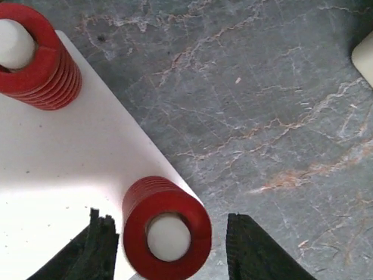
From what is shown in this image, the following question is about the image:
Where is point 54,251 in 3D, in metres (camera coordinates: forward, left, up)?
(0.142, 0.065, -0.055)

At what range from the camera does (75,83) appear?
133 mm

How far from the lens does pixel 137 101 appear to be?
0.17 m

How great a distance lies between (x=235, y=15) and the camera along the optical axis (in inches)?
6.98

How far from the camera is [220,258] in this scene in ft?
0.56

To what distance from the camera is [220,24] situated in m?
0.18

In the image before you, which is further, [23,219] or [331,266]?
[331,266]

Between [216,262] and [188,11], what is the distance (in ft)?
0.48

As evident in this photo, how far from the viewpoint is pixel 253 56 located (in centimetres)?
17.8

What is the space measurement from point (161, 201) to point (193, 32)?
0.374 ft

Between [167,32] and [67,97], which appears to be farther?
[167,32]

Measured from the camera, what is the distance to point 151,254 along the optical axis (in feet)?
0.30

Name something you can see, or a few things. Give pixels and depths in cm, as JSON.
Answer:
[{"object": "white base plate", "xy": [11, 175], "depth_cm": 13.9}]

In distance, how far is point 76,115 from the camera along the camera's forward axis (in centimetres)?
14.5

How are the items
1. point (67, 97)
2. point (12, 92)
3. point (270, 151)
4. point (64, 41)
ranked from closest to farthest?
point (12, 92), point (67, 97), point (64, 41), point (270, 151)

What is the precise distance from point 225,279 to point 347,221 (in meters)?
0.08

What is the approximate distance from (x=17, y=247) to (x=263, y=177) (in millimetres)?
136

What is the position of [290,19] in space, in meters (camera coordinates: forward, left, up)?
(0.182, -0.064, 0.073)
